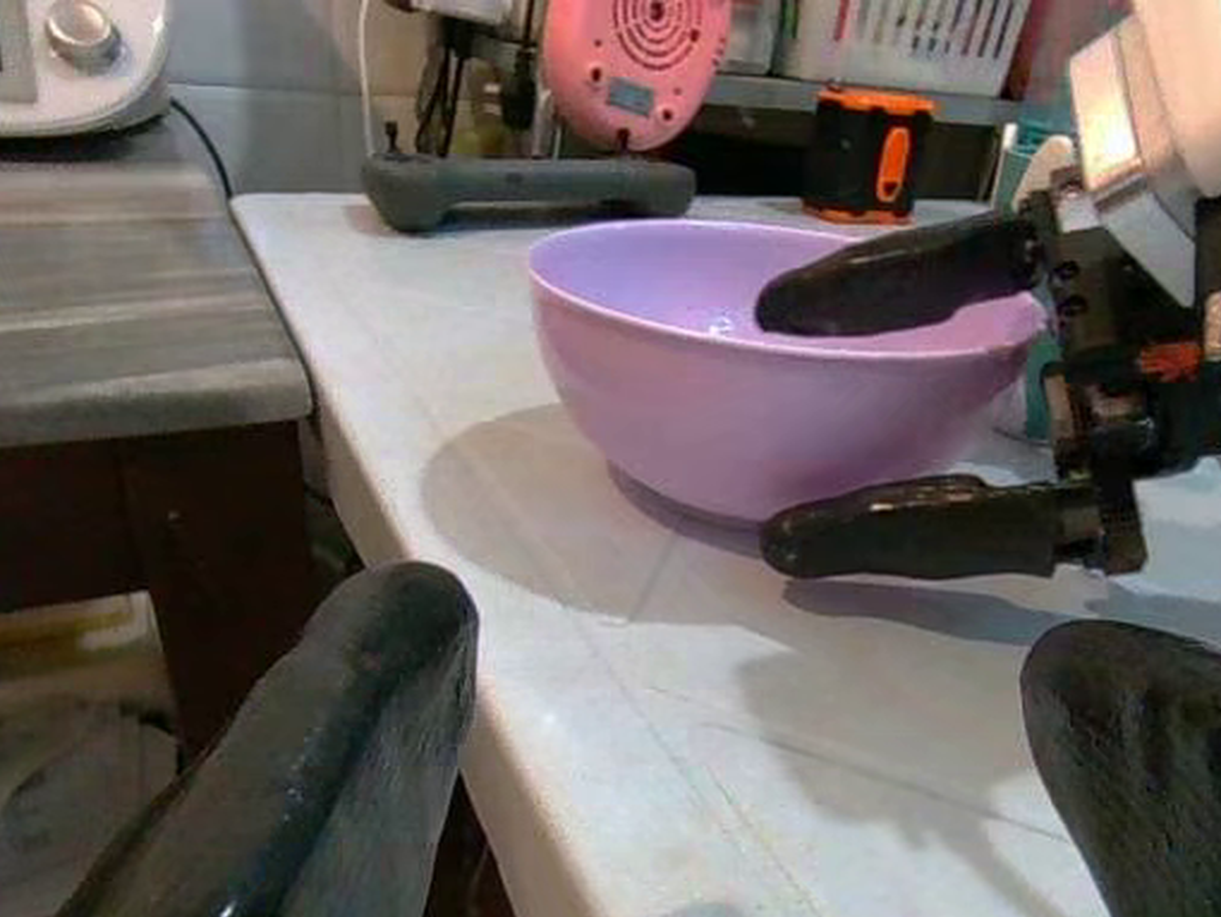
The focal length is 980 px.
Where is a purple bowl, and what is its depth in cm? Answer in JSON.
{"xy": [738, 420], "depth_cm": 22.8}
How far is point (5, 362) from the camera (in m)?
0.328
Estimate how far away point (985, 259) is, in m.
0.244
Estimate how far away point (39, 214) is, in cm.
49.7
